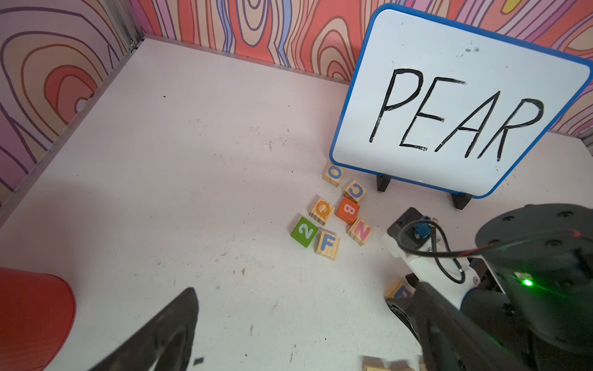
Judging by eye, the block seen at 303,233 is 30.2 cm from the camera.
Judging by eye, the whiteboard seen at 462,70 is 27.5 cm from the camera.
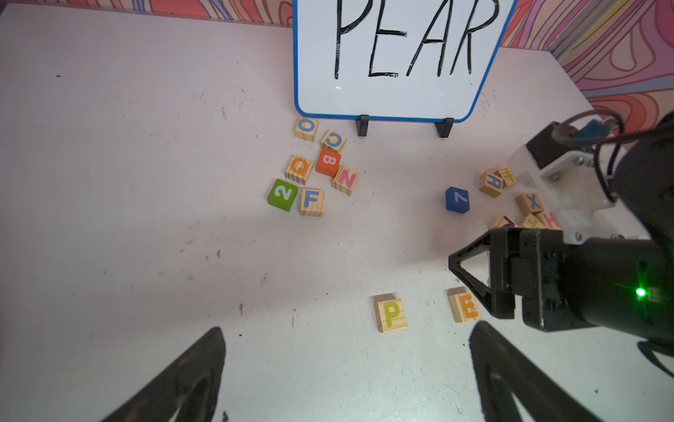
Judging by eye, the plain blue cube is 34.6 cm from the camera.
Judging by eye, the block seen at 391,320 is 26.2 cm from the camera.
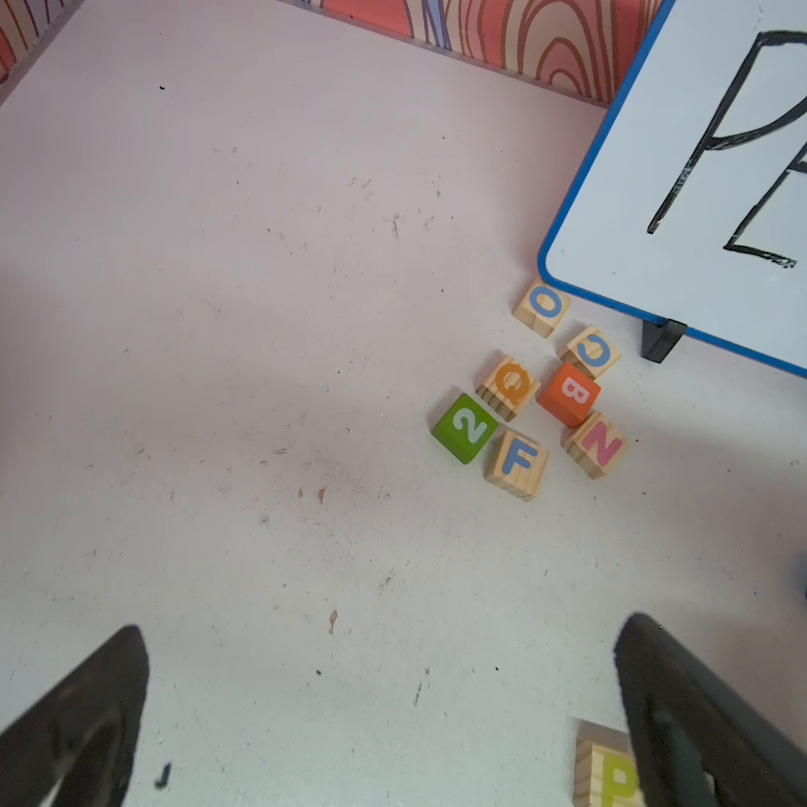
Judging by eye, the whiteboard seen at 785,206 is 27.3 cm from the camera.
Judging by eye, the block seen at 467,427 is 28.1 cm from the camera.
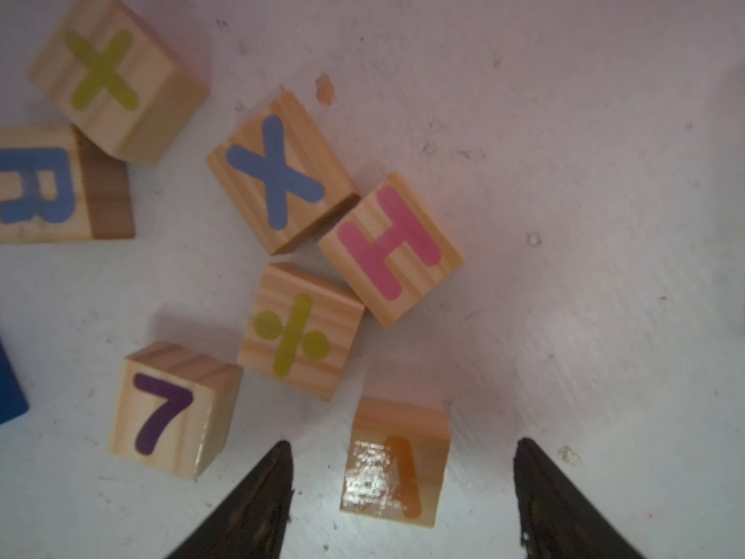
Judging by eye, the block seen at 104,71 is 8.3 cm from the camera.
